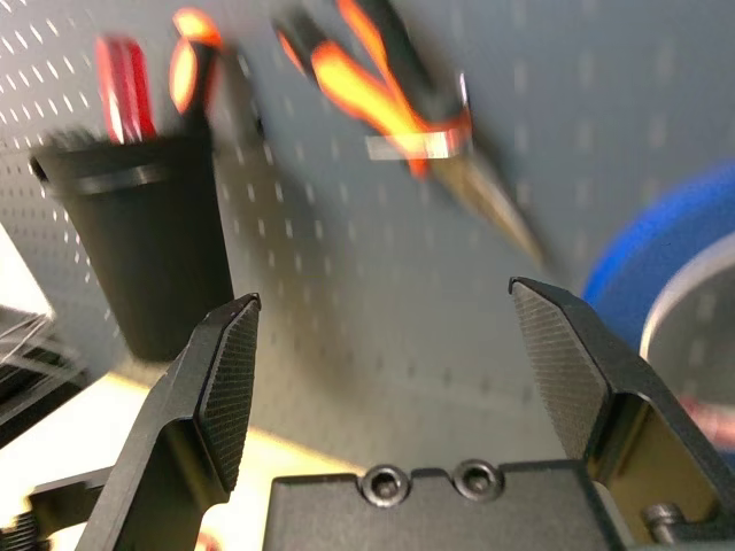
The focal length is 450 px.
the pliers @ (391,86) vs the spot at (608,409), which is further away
The pliers @ (391,86) is further.
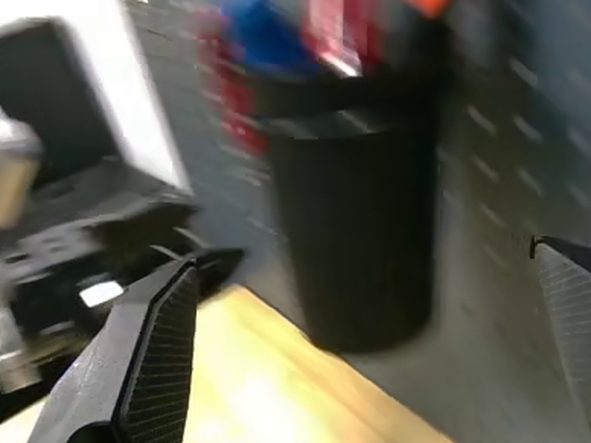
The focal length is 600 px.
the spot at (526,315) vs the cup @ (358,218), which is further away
The spot at (526,315) is further.
